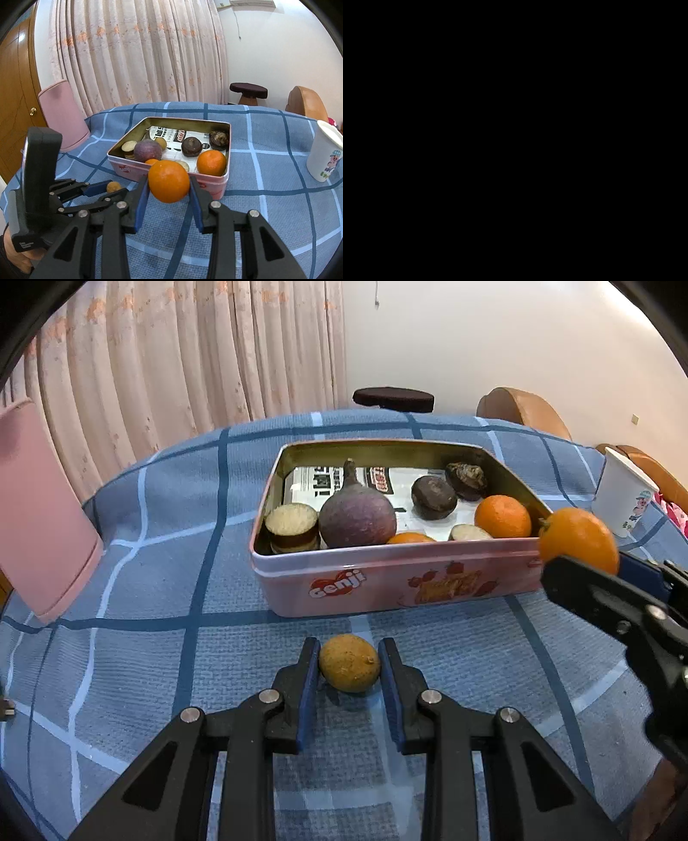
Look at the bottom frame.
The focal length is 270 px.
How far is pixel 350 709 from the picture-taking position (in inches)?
4.57

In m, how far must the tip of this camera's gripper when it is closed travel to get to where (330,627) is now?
0.021

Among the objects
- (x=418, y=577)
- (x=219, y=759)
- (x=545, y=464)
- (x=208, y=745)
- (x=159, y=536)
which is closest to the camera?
(x=208, y=745)

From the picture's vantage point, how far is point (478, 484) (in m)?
0.220

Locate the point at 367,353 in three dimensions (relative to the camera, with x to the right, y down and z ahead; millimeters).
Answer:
(188, -1989, 1725)

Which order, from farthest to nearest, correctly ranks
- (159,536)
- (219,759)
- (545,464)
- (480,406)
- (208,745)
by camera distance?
(480,406)
(545,464)
(159,536)
(219,759)
(208,745)

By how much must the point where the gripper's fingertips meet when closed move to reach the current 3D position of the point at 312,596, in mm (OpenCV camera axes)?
(-18, -25, 10)

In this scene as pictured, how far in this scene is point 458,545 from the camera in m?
0.123

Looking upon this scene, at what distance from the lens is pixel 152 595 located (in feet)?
0.542

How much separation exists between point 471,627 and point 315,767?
115mm

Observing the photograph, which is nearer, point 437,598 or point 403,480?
point 437,598

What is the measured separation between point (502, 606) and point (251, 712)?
0.518 feet

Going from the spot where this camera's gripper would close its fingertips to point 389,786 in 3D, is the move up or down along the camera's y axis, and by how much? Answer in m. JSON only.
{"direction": "down", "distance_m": 0.057}

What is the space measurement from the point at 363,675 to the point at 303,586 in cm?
5.5

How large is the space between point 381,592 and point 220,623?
3.93 inches

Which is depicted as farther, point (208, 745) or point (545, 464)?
point (545, 464)

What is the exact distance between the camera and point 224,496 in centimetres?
23.2

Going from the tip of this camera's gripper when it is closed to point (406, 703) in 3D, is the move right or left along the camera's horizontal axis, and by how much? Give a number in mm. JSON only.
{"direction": "right", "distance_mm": 20}

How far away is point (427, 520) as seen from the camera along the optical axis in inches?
8.27

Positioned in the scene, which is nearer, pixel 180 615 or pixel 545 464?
pixel 180 615

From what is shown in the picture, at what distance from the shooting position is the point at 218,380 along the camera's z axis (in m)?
0.863

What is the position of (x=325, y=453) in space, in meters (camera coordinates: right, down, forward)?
(-0.019, -0.116, 0.227)

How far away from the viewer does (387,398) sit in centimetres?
155.2

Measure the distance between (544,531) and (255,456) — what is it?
0.256m

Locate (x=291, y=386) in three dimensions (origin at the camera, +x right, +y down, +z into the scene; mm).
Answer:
(-367, -1257, 1376)

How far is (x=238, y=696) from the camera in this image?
120mm

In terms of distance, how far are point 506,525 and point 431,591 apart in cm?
8.0
